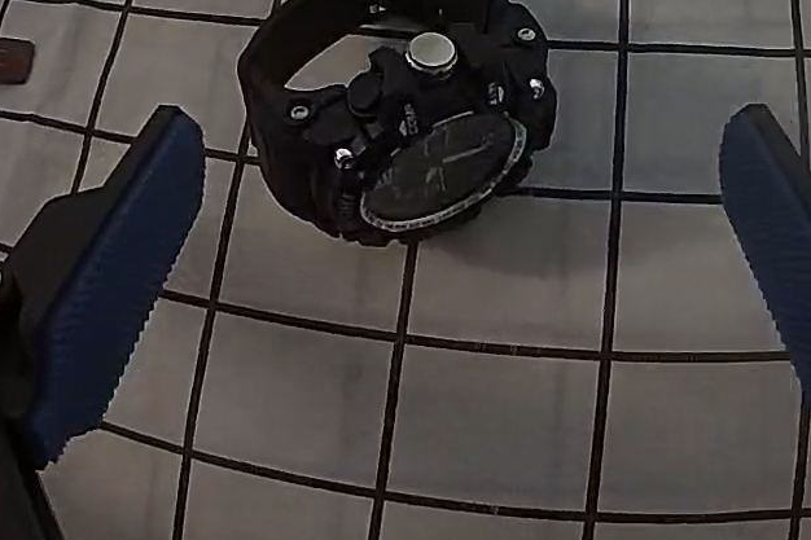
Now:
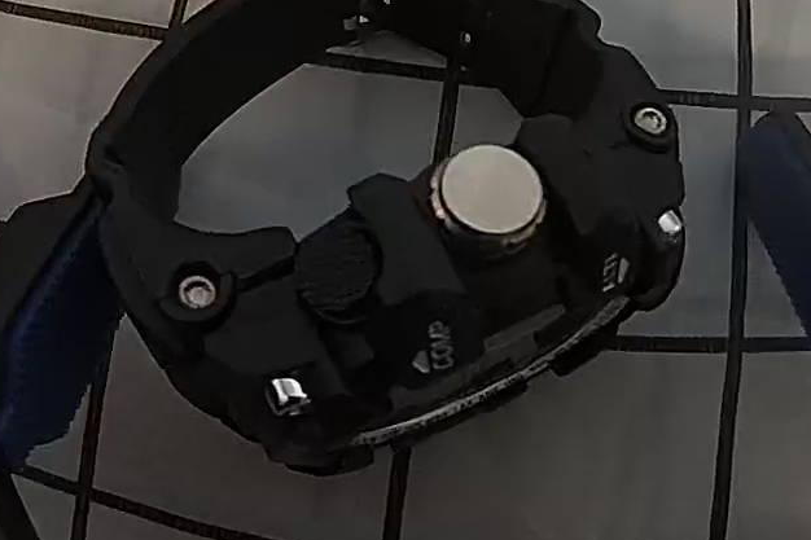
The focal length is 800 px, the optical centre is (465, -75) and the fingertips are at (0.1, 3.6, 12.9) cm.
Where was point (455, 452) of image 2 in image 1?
[442, 253]
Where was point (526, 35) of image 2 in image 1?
[473, 7]
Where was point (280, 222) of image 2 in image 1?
[336, 83]
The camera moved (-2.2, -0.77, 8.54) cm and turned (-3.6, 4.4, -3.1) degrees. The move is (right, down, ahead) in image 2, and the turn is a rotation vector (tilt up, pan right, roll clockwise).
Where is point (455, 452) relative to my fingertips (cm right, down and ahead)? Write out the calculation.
Match in image 1: (442, 253)
Lens distortion: too large to triangulate
Estimated depth ≈ 9.5 cm
Right of the camera ≈ -0.1 cm
Down from the camera ≈ 7.4 cm
From the fingertips = (right, down, depth) − fingertips = (-0.1, 7.4, 9.5) − (0.1, 3.6, 12.9) = (-0.2, 3.8, -3.4) cm
Would the fingertips close on that exact spot? no
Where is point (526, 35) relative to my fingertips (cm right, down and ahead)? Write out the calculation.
Match in image 1: (473, 7)
Lens distortion: small
Corrected for the turn = (473, 7) rotated by (3.6, -4.4, 3.1) degrees = (409, -45)
Disparity in x = 409 − 526 = -117 px
Pixels from centre = 409 − 465 = -56 px
Depth = (focal length × move right − pixels from centre × move ahead) ÷ disparity = (800 × (-2.2) − (-56) × 8.54) ÷ (-117) = (-1760 − (-478.24)) ÷ (-117) = -1281.76 ÷ (-117) = 11.0 cm
Right of the camera = (x − centre x) × depth ÷ focal length = (526 − 465) × 11.0 ÷ 800 = 0.8 cm
Down from the camera = (y − centre y) × depth ÷ focal length = (35 − (-75)) × 11.0 ÷ 800 = 1.5 cm
From the fingertips = (right, down, depth) − fingertips = (0.8, 1.5, 11.0) − (0.1, 3.6, 12.9) = (0.7, -2.1, -1.9) cm
Would the fingertips close on that exact spot? no
